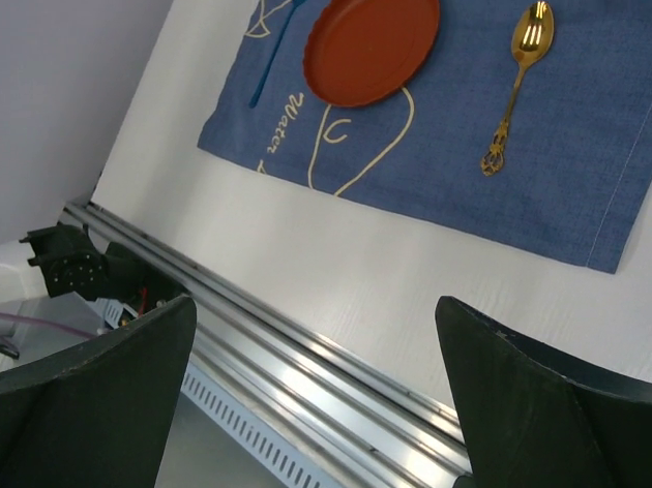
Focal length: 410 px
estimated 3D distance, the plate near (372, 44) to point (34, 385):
49.9 cm.
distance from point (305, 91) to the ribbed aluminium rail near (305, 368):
34.2 cm.
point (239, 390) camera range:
47.8 cm.
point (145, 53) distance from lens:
80.8 cm.
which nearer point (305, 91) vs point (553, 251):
Point (553, 251).
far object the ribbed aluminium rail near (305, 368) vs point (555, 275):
The ribbed aluminium rail near (305, 368).
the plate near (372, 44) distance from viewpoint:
48.1 cm.
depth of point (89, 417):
8.0 cm.
